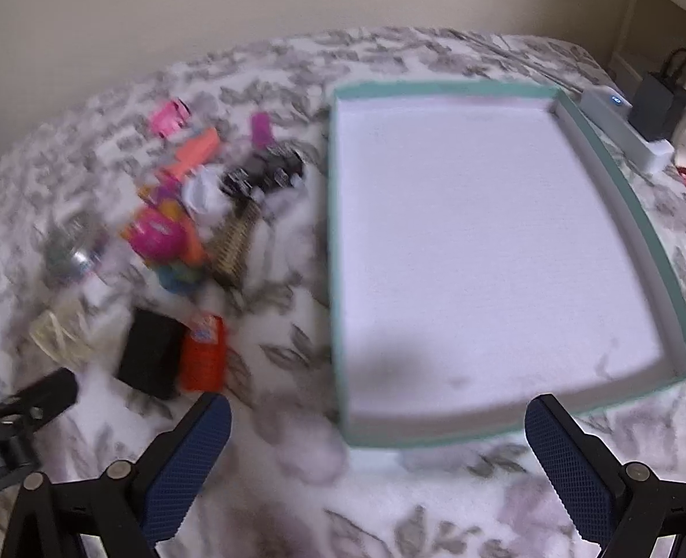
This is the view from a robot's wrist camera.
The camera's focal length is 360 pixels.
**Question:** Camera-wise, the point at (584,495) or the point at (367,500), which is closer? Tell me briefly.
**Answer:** I'd say the point at (584,495).

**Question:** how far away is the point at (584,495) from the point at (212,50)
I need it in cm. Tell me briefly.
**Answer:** About 66.7 centimetres.

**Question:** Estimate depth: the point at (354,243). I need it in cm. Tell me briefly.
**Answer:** The point at (354,243) sits about 24.2 centimetres away.

